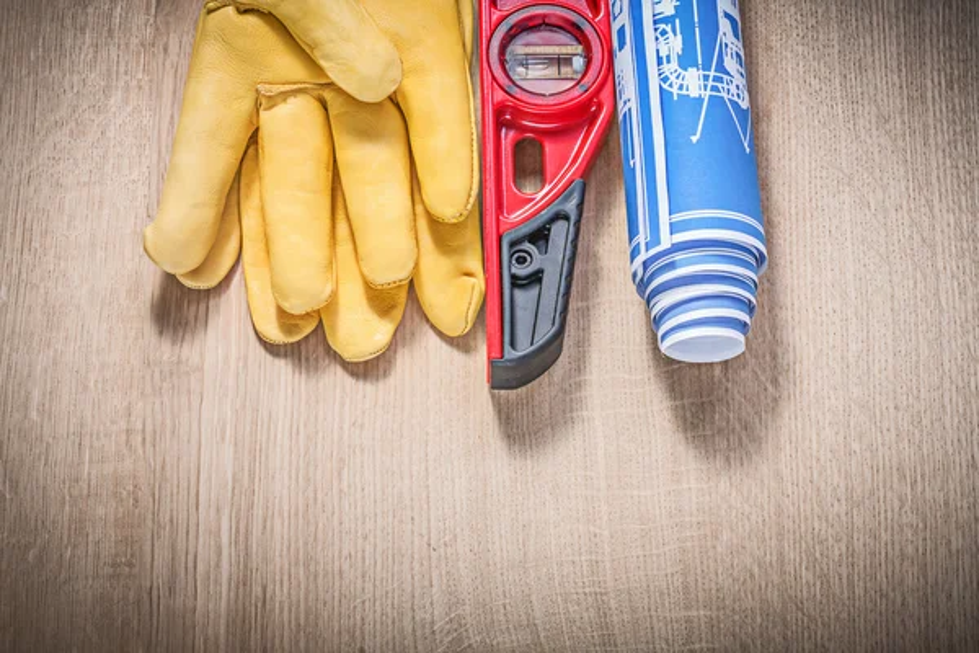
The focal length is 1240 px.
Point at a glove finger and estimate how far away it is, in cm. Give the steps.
Pixel: (199, 159)
Edge pixels: (177, 273), (219, 25)
Apparent span = sqrt((219 - 177)^2 + (273 - 25)^2) = 252 px
True span ≈ 10.0 cm
Distance from the camera = focal length * true span / apparent span = 1240 * 10.0 / 252 = 49.2 cm
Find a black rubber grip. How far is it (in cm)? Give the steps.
Pixel: (537, 291)
Edge pixels: (514, 389), (575, 182)
Apparent span = sqrt((575 - 514)^2 + (389 - 182)^2) = 216 px
True span ≈ 8.6 cm
Distance from the camera = focal length * true span / apparent span = 1240 * 8.6 / 216 = 49.4 cm
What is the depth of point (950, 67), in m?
0.527
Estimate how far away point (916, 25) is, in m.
0.531
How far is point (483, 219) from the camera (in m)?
0.507
